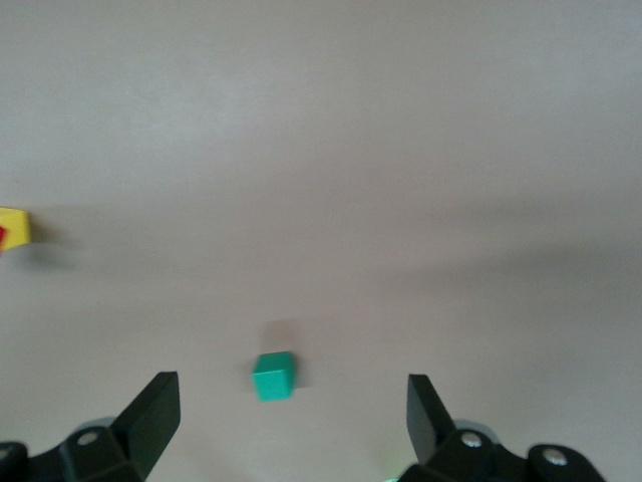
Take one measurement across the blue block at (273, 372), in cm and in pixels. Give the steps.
Actual size ≈ 6.5 cm
Opposite edges: (271, 354), (277, 399)
Size in the image = √((277 − 271)² + (399 − 354)²) = 45 px
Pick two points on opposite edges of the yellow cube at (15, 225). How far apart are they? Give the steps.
Actual size ≈ 5.3 cm
Opposite edges: (15, 209), (15, 246)
Size in the image = 246 − 209 = 37 px
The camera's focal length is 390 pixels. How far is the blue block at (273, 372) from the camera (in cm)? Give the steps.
Depth = focal length × actual size ÷ size in the image = 390 × 6.5 ÷ 45 = 56.3 cm
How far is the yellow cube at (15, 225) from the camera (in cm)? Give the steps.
Depth = focal length × actual size ÷ size in the image = 390 × 5.3 ÷ 37 = 55.9 cm
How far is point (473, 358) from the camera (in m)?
0.574
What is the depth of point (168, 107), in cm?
50.6
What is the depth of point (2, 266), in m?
0.591
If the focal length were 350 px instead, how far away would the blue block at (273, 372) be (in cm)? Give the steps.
Depth = focal length × actual size ÷ size in the image = 350 × 6.5 ÷ 45 = 50.6 cm
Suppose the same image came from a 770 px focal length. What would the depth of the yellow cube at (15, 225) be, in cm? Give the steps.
Depth = focal length × actual size ÷ size in the image = 770 × 5.3 ÷ 37 = 110.3 cm
